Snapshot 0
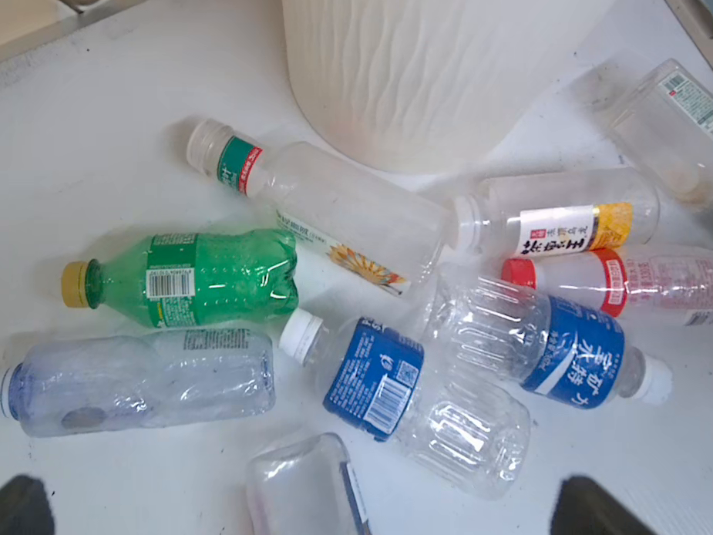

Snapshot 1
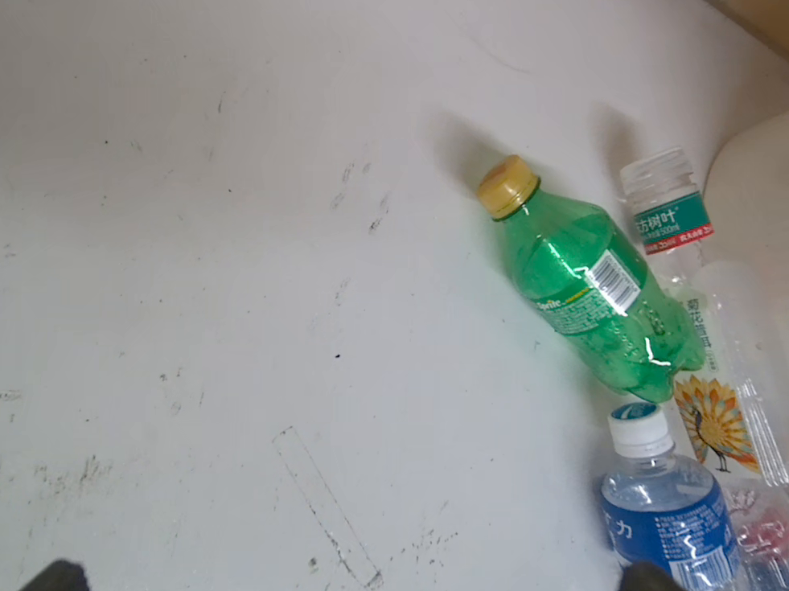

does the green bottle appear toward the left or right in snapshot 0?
left
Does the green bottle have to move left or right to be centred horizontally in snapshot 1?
left
